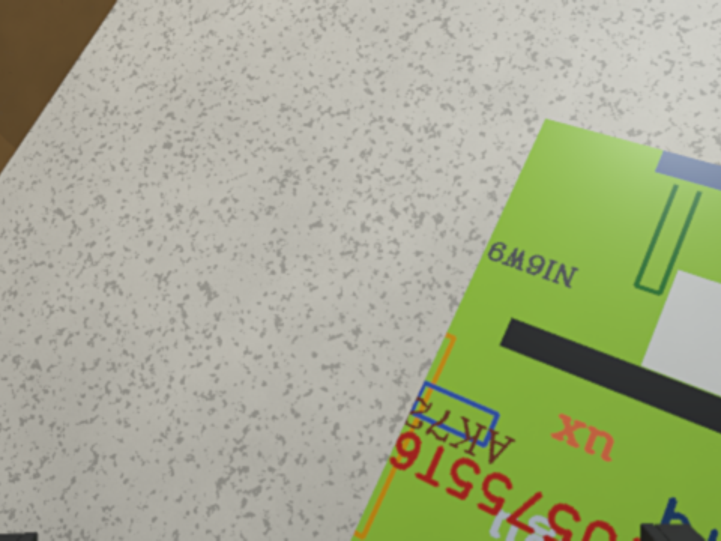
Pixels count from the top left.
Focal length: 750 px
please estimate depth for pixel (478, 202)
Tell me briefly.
I'd estimate 24.9 cm.
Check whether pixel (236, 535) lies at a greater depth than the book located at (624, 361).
yes
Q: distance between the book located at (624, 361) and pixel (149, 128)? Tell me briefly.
I get 19.6 cm.
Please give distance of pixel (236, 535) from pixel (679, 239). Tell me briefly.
Around 15.3 cm, point to point.
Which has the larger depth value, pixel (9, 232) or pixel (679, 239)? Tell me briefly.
That would be pixel (9, 232).
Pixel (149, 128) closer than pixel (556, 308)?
no
